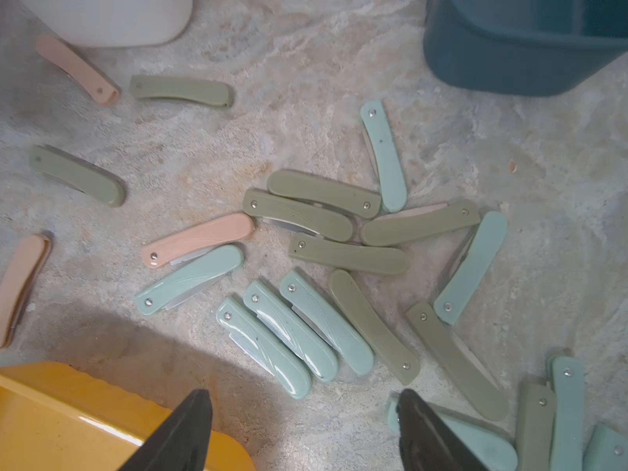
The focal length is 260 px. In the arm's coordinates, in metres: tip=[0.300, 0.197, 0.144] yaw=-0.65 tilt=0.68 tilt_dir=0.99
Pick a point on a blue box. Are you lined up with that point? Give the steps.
Blue box: pixel (527, 61)
Spot straight below the gripper: (311, 349)
Error right in the picture ≈ 0.164 m
Error up in the picture ≈ 0.202 m
Picture right, in the arm's axes = (cos(yaw), sin(yaw)) = (cos(-0.65), sin(-0.65)) = (0.796, -0.605)
Picture up, in the arm's axes = (-sin(yaw), cos(yaw)) = (0.605, 0.796)
Move = error right × picture right + error up × picture up = 0.164 × (0.796, -0.605) + 0.202 × (0.605, 0.796) = (0.253, 0.062) m
Target = tip + move = (0.300, 0.197) + (0.253, 0.062) = (0.553, 0.259) m
Distance to move = √(0.253² + 0.062²) = 0.260 m
Lined up (within 0.02 m)? 0.260 ≥ 0.02, so no
